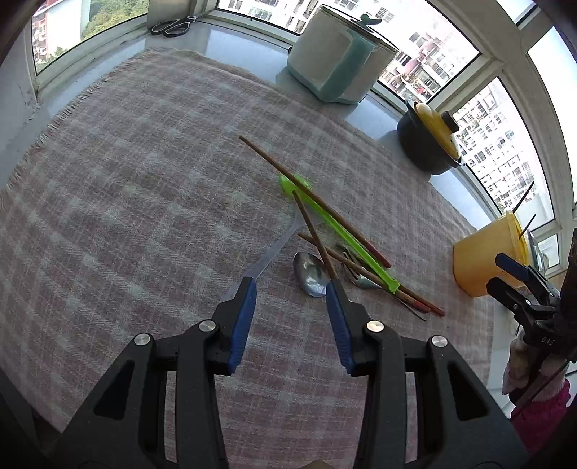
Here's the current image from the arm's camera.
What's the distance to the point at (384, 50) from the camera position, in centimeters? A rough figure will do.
Somewhere near 24 cm.

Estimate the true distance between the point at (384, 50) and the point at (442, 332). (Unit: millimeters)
Around 441 mm.

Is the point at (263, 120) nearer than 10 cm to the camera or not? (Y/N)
N

